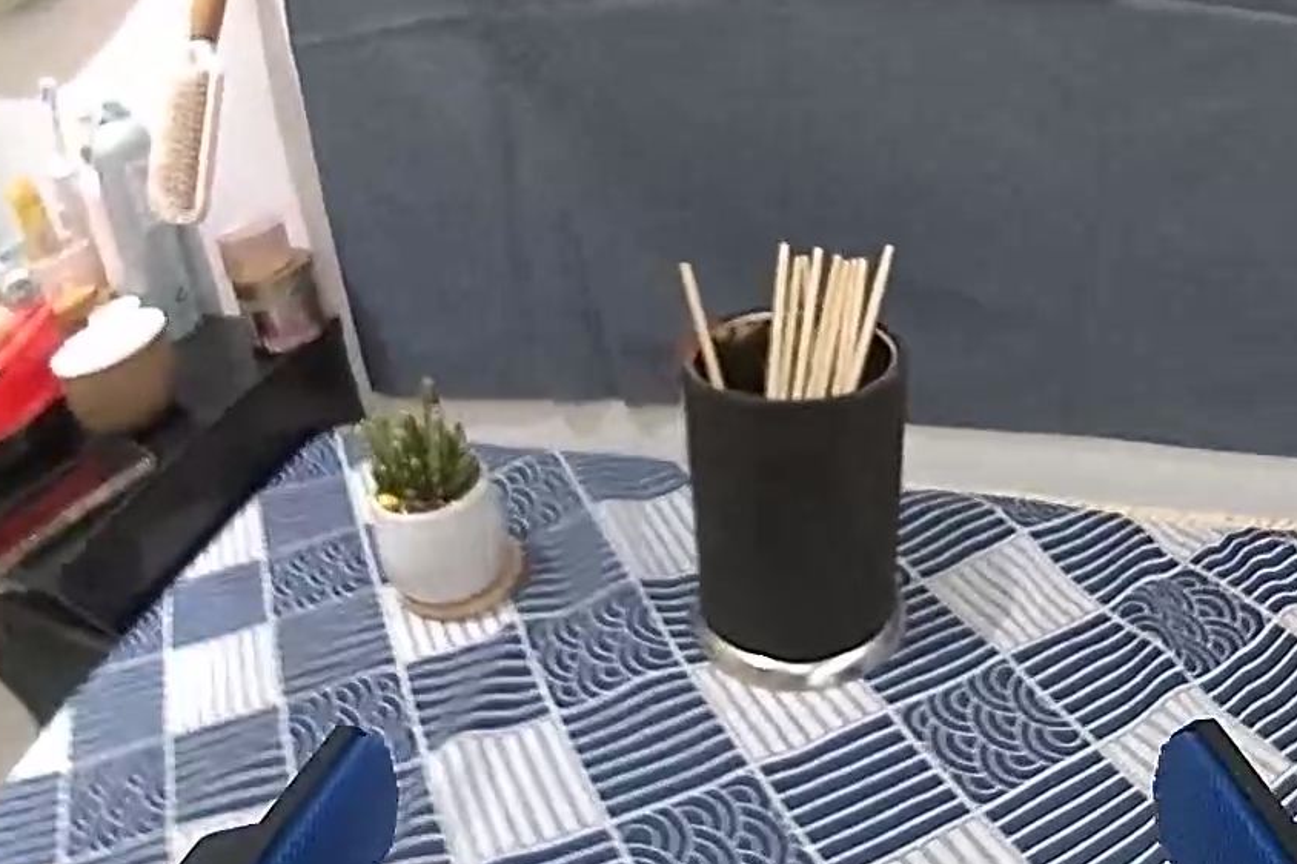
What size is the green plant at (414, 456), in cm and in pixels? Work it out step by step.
True size ≈ 6.1 cm
Edges: (387, 412), (445, 505)
Size in pixels = √((445 - 387)² + (505 - 412)²) = 110 px
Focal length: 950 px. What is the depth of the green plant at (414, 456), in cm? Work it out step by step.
Depth = focal length · true size / size in pixels = 950 · 6.1 / 110 = 52.7 cm
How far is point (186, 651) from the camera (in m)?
0.505
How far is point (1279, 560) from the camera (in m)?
0.527
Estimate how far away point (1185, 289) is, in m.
0.567
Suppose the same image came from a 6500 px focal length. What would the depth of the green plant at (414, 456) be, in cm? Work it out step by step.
Depth = focal length · true size / size in pixels = 6500 · 6.1 / 110 = 360.5 cm
